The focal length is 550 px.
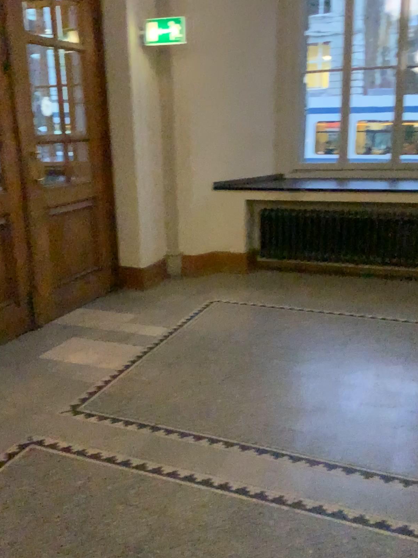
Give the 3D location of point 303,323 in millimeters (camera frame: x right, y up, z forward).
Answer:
(716, -343, 4237)

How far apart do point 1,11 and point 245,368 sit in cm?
284

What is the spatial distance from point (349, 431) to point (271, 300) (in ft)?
6.92

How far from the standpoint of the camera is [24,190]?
4047mm

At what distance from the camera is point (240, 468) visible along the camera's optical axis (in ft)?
8.11

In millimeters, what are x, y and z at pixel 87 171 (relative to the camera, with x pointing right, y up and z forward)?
(-1047, 926, 4782)

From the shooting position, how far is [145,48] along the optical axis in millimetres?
4946

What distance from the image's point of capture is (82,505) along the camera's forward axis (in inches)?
88.3

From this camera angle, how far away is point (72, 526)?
2.13 meters

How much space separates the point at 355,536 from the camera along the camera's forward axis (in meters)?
2.05

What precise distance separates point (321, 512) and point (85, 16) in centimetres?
410

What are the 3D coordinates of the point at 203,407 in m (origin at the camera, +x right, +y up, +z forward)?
(-0.03, -0.70, 3.01)

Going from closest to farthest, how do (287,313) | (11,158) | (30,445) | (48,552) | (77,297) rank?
(48,552) → (30,445) → (11,158) → (287,313) → (77,297)

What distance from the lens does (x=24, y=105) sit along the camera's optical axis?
3.95m

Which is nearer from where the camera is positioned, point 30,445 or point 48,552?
point 48,552

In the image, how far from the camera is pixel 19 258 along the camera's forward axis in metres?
4.06

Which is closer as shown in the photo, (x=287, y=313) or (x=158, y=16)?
(x=287, y=313)

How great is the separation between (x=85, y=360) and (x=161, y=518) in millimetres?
1642

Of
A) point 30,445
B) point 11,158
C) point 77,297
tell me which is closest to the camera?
point 30,445

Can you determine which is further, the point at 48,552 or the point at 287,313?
the point at 287,313

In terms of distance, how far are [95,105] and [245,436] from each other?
129 inches

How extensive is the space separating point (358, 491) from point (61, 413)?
1.56 m

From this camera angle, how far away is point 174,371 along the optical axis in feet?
11.4
